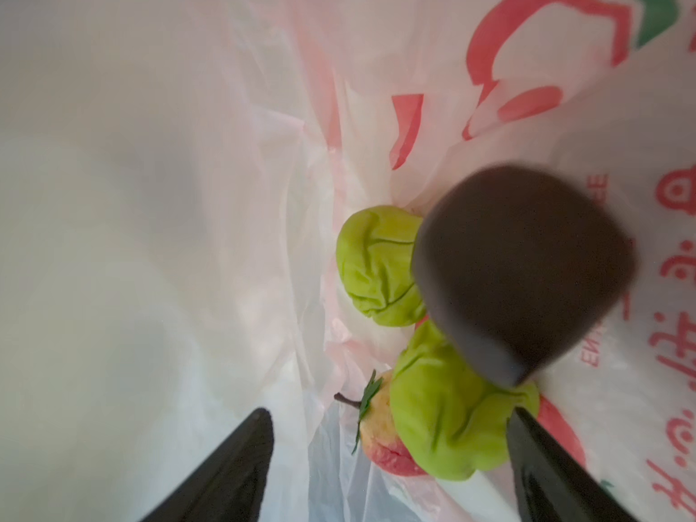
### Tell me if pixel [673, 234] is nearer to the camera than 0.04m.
no

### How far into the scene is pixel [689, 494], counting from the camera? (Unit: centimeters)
8.4

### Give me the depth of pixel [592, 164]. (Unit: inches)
3.4

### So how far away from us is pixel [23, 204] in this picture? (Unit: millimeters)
400

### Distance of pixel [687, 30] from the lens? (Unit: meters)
0.062

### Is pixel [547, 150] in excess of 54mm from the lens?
yes

